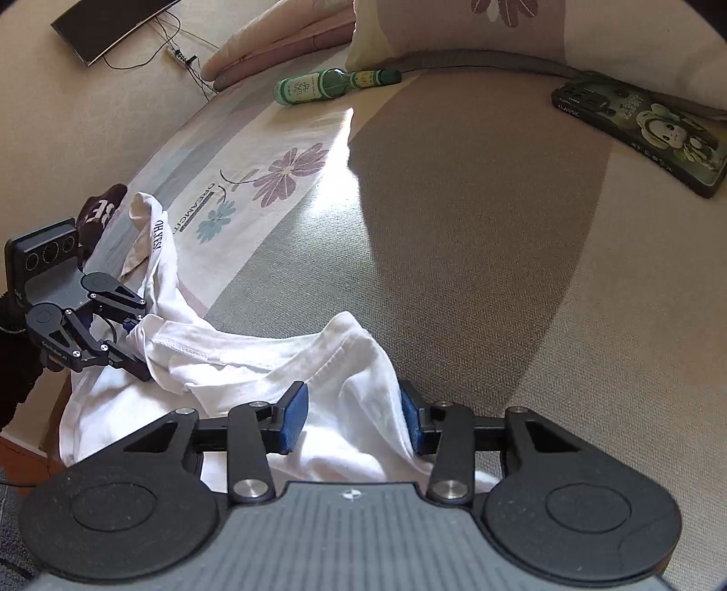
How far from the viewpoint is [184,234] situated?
1.375 ft

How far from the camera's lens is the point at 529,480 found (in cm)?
5.4

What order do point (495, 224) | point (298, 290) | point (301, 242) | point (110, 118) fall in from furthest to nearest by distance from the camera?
point (110, 118)
point (301, 242)
point (298, 290)
point (495, 224)

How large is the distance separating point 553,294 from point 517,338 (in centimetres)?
3.1

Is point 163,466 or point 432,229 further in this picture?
point 432,229

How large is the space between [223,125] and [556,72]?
0.71 m

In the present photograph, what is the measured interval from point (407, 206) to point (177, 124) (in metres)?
2.00

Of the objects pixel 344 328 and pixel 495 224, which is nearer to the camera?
pixel 344 328

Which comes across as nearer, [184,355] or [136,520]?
[136,520]

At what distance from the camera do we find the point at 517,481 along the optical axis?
55 millimetres

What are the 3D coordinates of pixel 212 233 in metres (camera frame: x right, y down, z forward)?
(-0.165, -0.094, 0.370)

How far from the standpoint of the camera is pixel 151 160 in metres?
1.06

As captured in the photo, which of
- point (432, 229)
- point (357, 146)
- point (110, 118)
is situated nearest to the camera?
point (432, 229)

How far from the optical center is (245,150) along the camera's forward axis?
0.47m

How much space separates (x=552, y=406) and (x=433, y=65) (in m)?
0.40

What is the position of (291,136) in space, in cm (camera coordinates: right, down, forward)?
(-8.2, -24.2, 41.5)

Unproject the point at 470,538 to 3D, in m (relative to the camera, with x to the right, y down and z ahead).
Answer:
(0.019, 0.036, 0.043)

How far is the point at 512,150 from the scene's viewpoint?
0.689 ft

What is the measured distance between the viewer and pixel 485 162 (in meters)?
0.22

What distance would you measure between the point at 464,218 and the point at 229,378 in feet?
0.56

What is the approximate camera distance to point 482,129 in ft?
0.77

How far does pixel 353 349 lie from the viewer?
0.15m

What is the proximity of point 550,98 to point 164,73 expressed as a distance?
6.837ft
